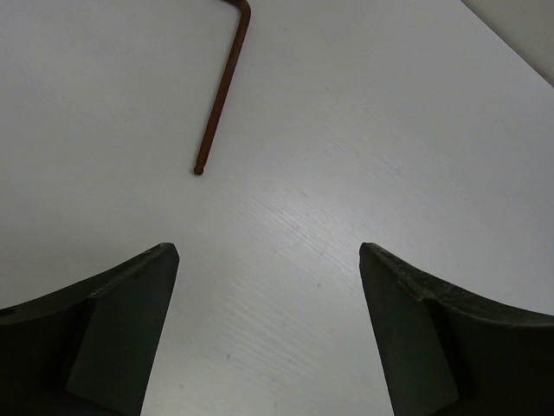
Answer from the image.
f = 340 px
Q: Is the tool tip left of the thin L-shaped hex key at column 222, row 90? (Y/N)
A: N
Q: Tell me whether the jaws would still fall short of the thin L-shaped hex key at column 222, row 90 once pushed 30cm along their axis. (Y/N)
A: N
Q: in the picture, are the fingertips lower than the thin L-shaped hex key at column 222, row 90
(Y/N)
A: Y
